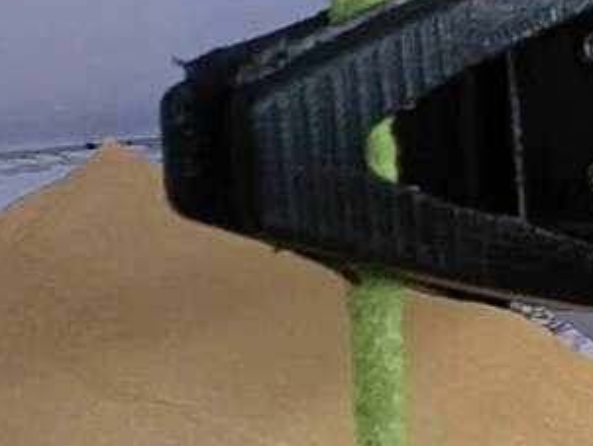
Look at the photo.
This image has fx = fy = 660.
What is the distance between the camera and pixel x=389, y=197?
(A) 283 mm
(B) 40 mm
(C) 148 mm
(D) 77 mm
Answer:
(D) 77 mm
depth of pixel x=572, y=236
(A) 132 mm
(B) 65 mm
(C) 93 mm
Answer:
(C) 93 mm
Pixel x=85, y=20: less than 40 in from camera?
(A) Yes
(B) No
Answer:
(A) Yes
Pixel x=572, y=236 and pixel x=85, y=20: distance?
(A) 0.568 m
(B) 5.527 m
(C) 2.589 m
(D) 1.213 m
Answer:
(A) 0.568 m
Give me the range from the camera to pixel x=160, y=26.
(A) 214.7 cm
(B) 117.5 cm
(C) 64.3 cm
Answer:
(C) 64.3 cm
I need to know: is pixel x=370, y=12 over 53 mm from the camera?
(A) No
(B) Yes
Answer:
(B) Yes
